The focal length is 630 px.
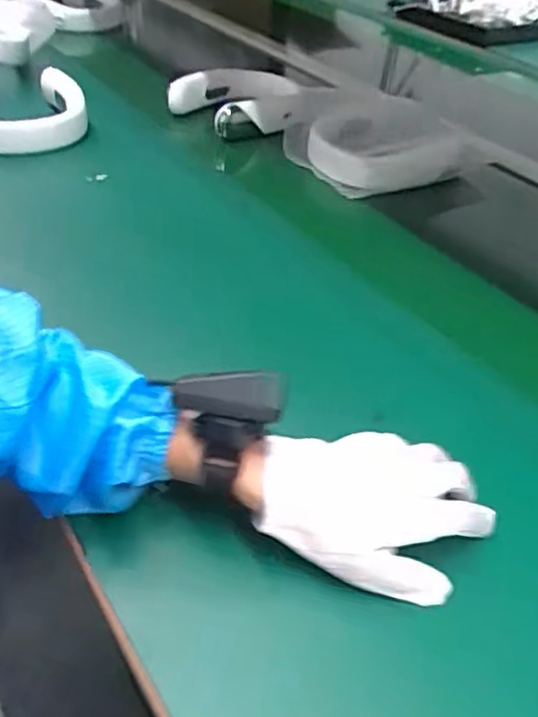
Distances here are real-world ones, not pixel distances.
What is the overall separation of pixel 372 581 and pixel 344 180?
57.2 cm

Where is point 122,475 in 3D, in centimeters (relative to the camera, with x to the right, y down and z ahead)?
(-9.0, 7.2, 37.4)

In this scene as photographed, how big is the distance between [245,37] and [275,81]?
26.5 cm

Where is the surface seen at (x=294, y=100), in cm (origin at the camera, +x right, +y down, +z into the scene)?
(3.4, -36.5, 92.6)

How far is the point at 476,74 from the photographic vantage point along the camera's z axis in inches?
51.36

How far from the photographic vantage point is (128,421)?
377mm

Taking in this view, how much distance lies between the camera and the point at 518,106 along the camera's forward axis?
4.324ft

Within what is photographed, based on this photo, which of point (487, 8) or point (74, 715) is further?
point (487, 8)

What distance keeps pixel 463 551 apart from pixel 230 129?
0.621 meters

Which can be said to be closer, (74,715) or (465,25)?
(74,715)

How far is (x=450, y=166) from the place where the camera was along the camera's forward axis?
2.816 feet

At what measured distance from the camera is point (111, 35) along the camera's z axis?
3.381 feet

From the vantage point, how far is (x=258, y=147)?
89.9cm

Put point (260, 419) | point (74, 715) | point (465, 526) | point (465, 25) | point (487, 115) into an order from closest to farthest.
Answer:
point (260, 419), point (465, 526), point (74, 715), point (465, 25), point (487, 115)

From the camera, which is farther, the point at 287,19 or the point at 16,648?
the point at 287,19

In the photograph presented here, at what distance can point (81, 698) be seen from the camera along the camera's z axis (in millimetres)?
968

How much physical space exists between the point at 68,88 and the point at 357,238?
41.3cm

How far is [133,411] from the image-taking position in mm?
386

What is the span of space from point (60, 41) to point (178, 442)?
0.915 m

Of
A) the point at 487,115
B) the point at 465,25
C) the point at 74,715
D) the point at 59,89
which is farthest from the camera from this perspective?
the point at 487,115

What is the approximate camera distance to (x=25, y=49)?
90.9cm

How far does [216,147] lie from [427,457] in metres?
0.620

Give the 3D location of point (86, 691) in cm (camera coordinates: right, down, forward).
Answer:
(-30.0, 54.8, 97.9)
